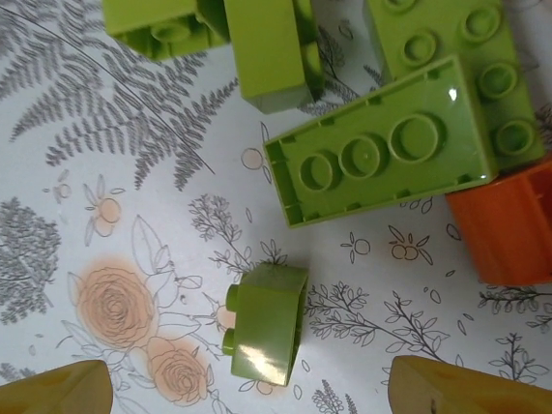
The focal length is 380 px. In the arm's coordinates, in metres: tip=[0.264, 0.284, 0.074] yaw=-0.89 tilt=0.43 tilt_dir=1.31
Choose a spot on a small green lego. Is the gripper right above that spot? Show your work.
Small green lego: at (267, 319)
Where the gripper would land: (270, 337)
Offset right in the picture ≈ -0.001 m
Offset up in the picture ≈ 0.006 m
Picture right, in the arm's axes = (cos(yaw), sin(yaw)) = (cos(-0.89), sin(-0.89)) = (0.629, -0.777)
Picture up, in the arm's axes = (-sin(yaw), cos(yaw)) = (0.777, 0.629)
Move = offset right × picture right + offset up × picture up = -0.001 × (0.629, -0.777) + 0.006 × (0.777, 0.629) = (0.004, 0.005) m
New position = tip + move = (0.264, 0.284) + (0.004, 0.005) = (0.268, 0.289) m
Length of the move = √(0.004² + 0.005²) = 0.006 m
Lined up (within 0.02 m)? 0.006 < 0.02, so yes
